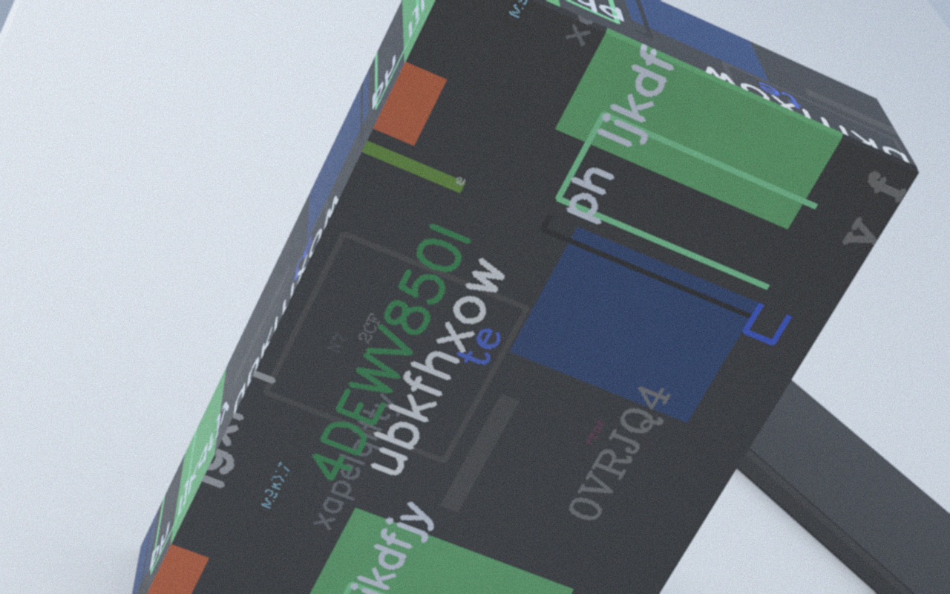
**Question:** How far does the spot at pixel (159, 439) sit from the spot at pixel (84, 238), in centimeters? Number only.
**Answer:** 9.5

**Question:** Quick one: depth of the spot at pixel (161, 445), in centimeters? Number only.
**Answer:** 51.1

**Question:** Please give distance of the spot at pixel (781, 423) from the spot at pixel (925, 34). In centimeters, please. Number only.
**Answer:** 74.4

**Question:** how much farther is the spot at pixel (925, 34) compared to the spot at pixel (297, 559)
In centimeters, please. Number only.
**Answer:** 93.2

